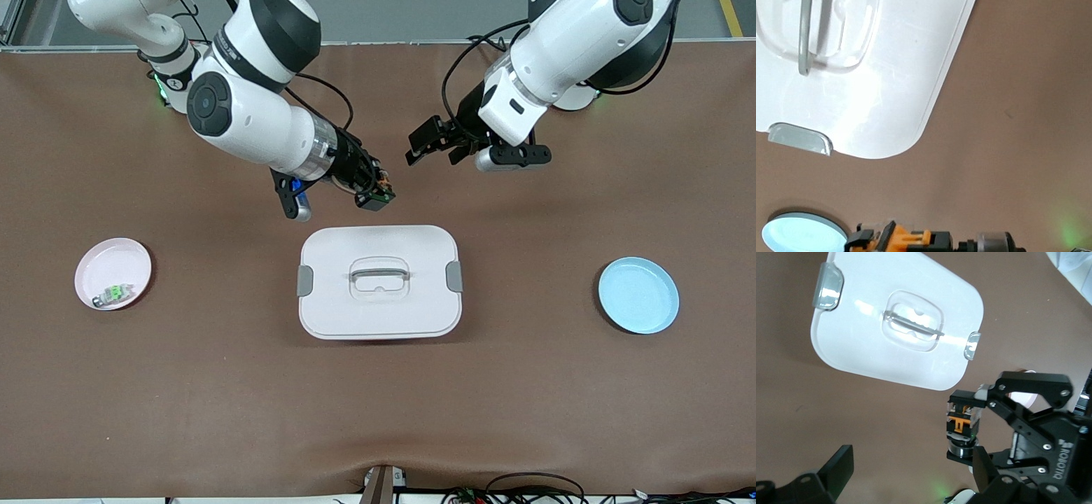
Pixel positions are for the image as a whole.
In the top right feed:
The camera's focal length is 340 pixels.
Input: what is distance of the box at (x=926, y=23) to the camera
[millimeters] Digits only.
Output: 278
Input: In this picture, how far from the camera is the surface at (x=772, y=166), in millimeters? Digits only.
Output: 634
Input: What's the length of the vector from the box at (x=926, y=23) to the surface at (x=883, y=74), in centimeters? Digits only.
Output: 6.3
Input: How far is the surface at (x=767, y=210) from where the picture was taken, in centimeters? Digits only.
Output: 72.2
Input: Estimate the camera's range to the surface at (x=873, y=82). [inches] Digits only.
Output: 12.5
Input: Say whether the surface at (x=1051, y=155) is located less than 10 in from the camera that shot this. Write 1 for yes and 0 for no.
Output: 0
